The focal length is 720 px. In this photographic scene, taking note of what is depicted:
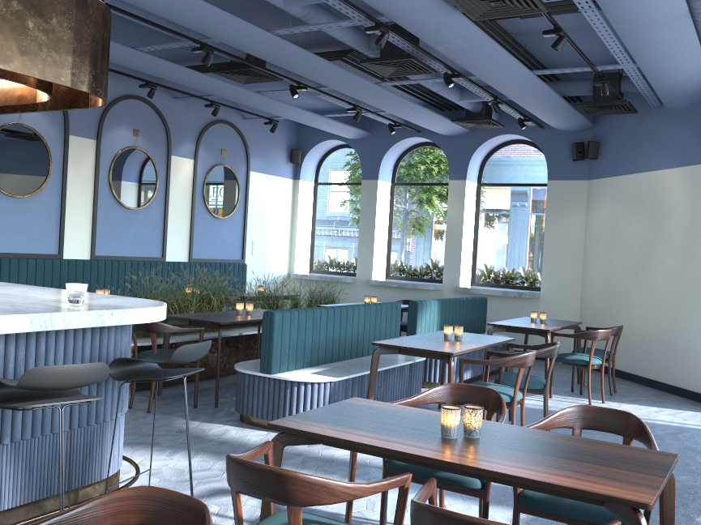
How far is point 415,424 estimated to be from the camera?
118 inches

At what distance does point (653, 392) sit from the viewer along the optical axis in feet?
27.6

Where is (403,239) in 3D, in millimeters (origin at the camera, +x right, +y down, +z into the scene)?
(927, -400, 12428)

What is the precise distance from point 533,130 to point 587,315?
113 inches

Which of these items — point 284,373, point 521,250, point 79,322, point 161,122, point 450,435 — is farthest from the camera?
point 521,250

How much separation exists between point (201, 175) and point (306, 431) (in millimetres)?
8669

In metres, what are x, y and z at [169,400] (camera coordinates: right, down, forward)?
(-1.65, 1.26, 6.57)

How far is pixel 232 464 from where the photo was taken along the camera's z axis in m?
2.27

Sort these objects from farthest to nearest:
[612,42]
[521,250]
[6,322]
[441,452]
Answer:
[521,250]
[612,42]
[6,322]
[441,452]

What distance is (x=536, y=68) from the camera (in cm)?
874

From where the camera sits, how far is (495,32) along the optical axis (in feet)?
24.5

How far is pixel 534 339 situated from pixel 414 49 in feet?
17.4

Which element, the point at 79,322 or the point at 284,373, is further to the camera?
the point at 284,373

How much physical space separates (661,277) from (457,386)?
587 cm

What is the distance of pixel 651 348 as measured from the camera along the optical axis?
879cm

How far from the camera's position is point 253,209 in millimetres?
12062

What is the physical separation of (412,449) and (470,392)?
124 cm

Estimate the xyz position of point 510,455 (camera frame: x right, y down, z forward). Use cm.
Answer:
(58, 70, 258)

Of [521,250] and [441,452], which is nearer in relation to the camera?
[441,452]

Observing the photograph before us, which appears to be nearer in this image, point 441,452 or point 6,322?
point 441,452

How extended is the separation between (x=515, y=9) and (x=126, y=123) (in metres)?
5.98

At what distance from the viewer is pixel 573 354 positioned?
25.3ft

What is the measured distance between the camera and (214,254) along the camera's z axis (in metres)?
11.3
